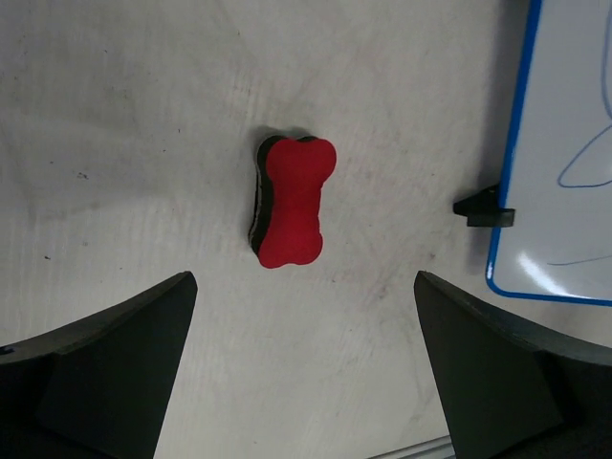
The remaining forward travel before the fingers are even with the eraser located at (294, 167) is 6 cm.
